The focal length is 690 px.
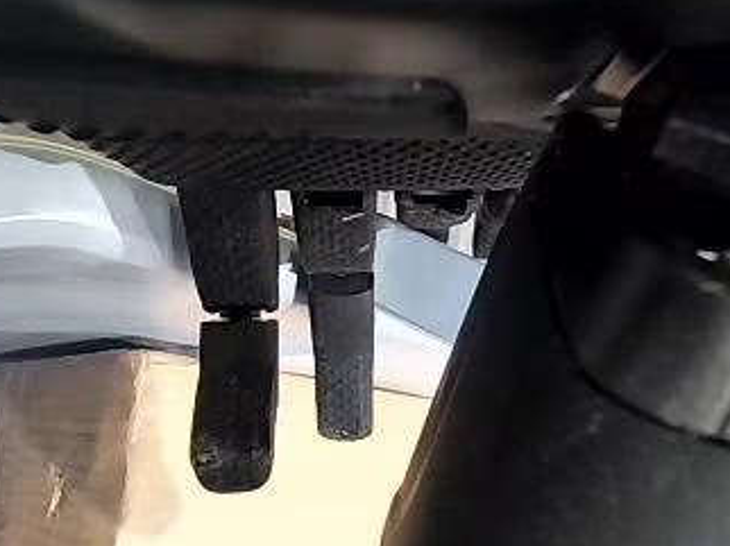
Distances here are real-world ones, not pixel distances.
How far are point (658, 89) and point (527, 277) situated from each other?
0.020m

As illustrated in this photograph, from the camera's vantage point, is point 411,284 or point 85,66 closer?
point 85,66

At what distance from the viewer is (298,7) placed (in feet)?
0.182

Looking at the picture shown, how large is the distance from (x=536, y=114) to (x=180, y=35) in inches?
1.27

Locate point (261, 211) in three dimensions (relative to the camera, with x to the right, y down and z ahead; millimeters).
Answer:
(-19, -11, 131)

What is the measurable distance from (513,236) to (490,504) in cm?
3.0

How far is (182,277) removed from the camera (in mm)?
160

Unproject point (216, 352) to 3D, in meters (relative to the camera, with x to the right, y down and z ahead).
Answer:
(-0.032, 0.017, 0.149)

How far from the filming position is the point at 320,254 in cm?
14.3

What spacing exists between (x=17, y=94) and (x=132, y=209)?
83mm

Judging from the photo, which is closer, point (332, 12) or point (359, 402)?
point (332, 12)

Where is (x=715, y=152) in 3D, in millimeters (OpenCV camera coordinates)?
(33, -11, 63)

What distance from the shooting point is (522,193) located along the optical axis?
69mm

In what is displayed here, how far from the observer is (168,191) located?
146 mm

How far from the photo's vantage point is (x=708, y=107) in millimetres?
61

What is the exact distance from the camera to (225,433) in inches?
5.68

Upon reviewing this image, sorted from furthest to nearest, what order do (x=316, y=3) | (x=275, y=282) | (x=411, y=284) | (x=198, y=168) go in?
(x=411, y=284)
(x=275, y=282)
(x=198, y=168)
(x=316, y=3)

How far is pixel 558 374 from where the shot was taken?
2.57 inches

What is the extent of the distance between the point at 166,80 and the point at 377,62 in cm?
1.9

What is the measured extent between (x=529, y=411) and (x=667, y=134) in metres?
0.030

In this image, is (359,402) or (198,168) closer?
(198,168)

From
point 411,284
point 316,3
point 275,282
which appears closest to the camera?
point 316,3

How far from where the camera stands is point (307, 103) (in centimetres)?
6.5
